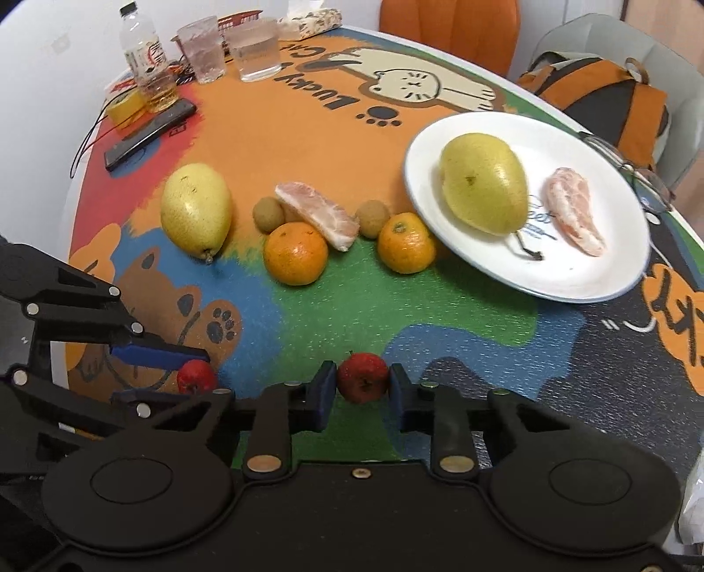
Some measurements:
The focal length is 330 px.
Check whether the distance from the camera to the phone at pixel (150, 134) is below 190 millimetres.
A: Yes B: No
B
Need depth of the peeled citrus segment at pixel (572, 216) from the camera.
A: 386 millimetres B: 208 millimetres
B
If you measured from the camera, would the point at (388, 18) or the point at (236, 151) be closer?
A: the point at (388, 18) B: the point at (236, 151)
B
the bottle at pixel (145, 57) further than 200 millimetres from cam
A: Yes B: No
A
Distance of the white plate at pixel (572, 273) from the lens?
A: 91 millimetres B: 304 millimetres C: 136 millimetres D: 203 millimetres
D
